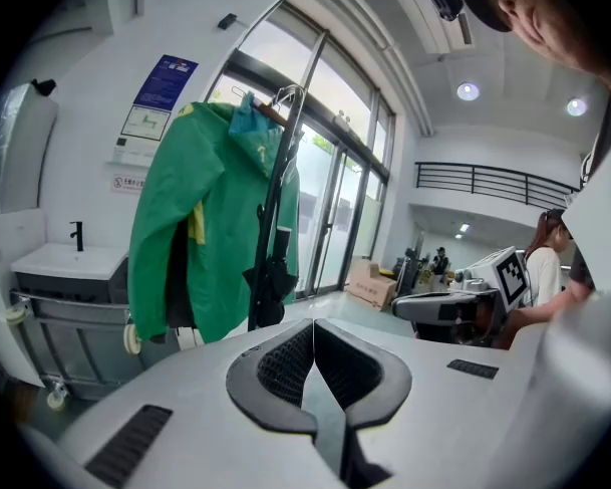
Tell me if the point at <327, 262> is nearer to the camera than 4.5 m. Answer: yes
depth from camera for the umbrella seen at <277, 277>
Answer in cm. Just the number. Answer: 33.2
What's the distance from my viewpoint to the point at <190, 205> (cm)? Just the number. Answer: 25.8
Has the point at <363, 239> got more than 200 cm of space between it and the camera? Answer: yes
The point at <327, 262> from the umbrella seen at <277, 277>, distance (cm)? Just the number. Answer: 217.5
